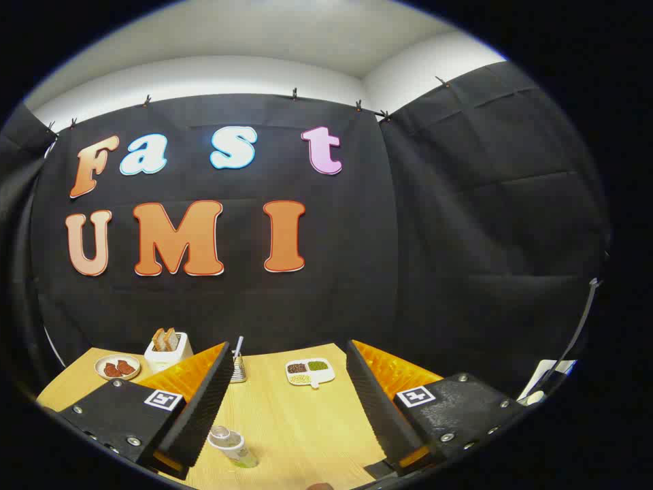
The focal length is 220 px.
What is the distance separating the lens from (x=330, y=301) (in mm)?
888

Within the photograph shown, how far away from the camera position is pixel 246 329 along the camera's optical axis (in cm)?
74.4

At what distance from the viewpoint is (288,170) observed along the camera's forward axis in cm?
86.7

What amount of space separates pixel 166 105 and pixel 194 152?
1.411 ft

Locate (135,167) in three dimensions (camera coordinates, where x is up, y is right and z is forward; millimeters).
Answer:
(389, -766, 613)

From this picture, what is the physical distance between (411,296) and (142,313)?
1147mm

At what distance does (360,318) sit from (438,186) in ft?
2.458

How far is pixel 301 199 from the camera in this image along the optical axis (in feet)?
2.873

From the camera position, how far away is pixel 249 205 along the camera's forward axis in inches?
30.95

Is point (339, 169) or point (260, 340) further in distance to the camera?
point (339, 169)

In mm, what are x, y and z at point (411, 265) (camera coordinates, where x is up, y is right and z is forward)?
(-100, 393, 974)

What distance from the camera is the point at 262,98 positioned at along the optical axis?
85.8cm

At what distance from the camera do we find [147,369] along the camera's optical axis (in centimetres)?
47.5

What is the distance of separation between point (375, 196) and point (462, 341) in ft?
2.736

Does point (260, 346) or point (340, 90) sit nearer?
point (260, 346)

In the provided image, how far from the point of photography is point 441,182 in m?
0.853

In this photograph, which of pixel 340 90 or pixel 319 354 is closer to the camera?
pixel 319 354

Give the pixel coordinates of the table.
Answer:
(290, 422)
